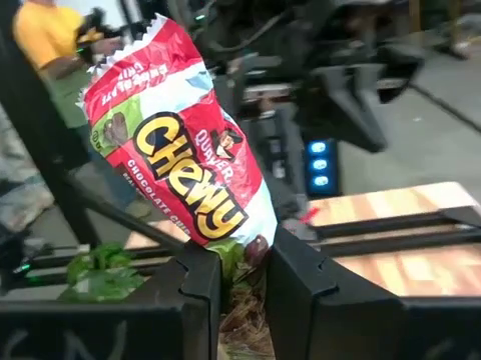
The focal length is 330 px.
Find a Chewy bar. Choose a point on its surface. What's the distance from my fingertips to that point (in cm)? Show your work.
Where the fingertips would meet: at (245, 233), depth ~ 10.9 cm
Chewy bar: at (166, 135), depth ~ 7.4 cm
Forward = object depth - fingertip depth = 7.4 - 10.9 = -3.5 cm
Right of the fingertips ~ -2.1 cm
Down from the fingertips ~ -2.8 cm
Total distance = sqrt(forward**2 + right**2 + down**2) = sqrt((-3.5)**2 + (-2.1)**2 + (-2.8)**2) = 4.9 cm
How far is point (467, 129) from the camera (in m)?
2.44
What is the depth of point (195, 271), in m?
0.07
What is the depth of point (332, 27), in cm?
27.8
